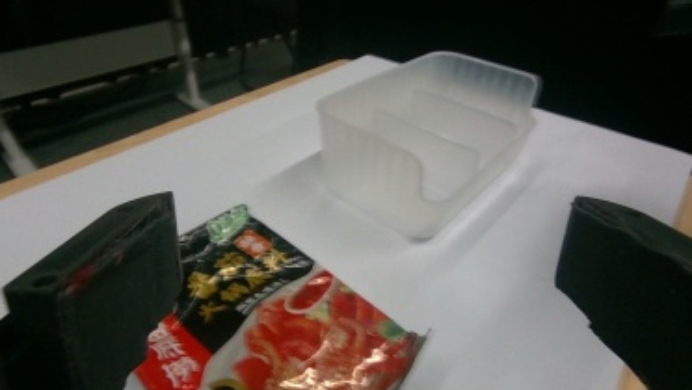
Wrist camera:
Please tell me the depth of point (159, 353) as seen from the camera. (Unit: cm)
23.8 centimeters.
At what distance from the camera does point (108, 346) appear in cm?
6.3 centimeters.
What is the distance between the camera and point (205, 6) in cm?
225.5 centimeters.
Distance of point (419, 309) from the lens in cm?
30.7 centimeters.
